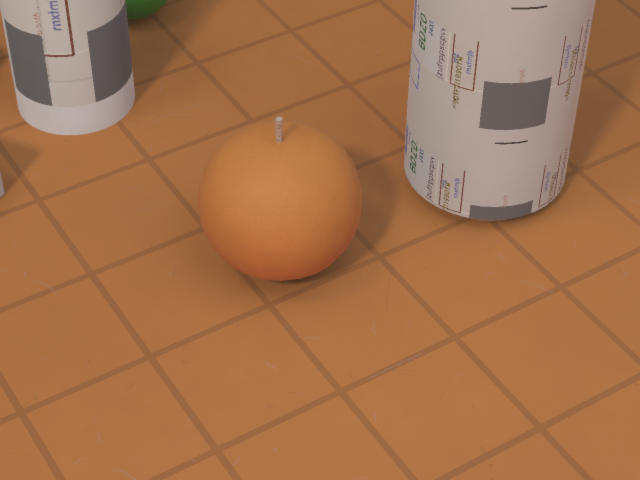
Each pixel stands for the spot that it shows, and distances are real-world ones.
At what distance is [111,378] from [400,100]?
7.62 inches

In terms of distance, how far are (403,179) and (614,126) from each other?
9.8 centimetres

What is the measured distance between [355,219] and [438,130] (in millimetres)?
49

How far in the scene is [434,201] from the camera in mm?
538

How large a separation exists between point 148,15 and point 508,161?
0.674 ft

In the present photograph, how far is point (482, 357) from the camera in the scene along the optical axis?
489 mm

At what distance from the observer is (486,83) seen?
48.9cm

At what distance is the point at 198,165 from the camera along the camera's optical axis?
1.852 ft

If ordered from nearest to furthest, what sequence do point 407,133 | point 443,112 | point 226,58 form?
point 443,112, point 407,133, point 226,58

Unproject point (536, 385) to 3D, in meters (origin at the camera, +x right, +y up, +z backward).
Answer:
(0.076, -0.051, -0.479)

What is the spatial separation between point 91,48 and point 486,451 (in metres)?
0.229

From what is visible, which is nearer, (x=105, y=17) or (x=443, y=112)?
(x=443, y=112)

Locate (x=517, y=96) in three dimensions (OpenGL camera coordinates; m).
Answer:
(0.071, 0.051, -0.492)

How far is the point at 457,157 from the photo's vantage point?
0.516 metres

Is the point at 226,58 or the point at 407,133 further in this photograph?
the point at 226,58

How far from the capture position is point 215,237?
1.619ft

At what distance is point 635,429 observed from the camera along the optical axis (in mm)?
465

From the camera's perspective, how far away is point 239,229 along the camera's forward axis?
0.482 meters

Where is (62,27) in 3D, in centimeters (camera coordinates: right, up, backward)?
(-10.1, 8.4, -54.1)

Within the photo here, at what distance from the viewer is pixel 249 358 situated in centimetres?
48.7

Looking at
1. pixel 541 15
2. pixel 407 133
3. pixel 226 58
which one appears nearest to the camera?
pixel 541 15

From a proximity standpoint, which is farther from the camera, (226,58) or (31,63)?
(226,58)

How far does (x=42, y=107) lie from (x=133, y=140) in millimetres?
40
